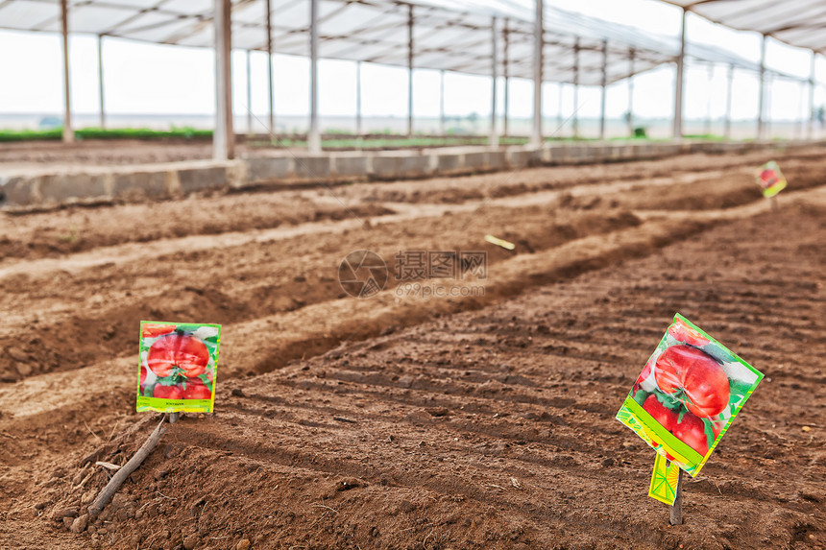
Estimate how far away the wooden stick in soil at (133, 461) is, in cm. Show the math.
Opposite edges: (164, 427), (89, 515)
Real span ≈ 40.0 cm
Apparent span = sqrt((164 - 89)^2 + (515 - 427)^2) = 116 px
Focal length ≈ 680 px
Depth = focal length * real span / apparent span = 680 * 40.0 / 116 = 234.5 cm
